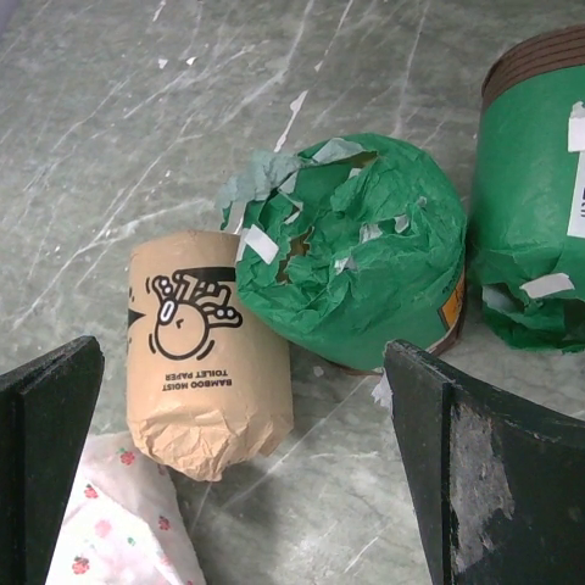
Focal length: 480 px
(1) Suppose the brown-paper roll near (209, 383) stays put and the torn green roll near (352, 250) is blown away from it. Would the torn green roll near (352, 250) drift to the right in the photo?
Solution: yes
(2) Looking at a see-through print of this image from behind, is the torn green roll near (352, 250) to the right or left of the brown-paper roll near (209, 383)?
Solution: left
